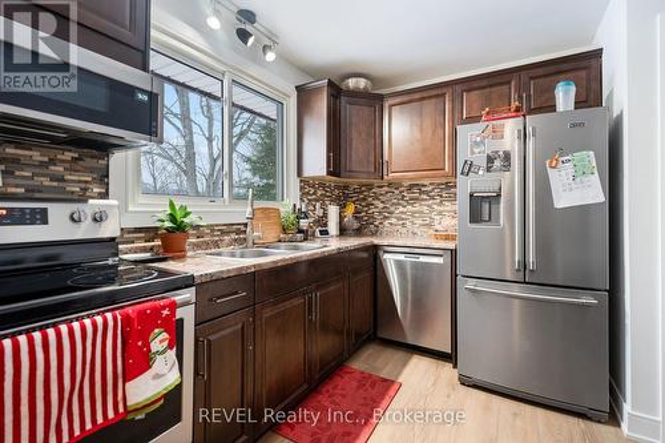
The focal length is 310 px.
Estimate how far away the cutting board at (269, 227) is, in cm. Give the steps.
Endpoints: (267, 206), (267, 242)
Actual size ≈ 28.2 cm
Apparent size = 242 - 206 = 36 px
Depth = focal length · actual size / apparent size = 310 · 28.2 / 36 = 242.8 cm
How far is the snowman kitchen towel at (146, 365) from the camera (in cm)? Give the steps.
Endpoints: (139, 303), (146, 413)
Actual size ≈ 34.1 cm
Apparent size = √((146 - 139)² + (413 - 303)²) = 110 px
Depth = focal length · actual size / apparent size = 310 · 34.1 / 110 = 96.1 cm
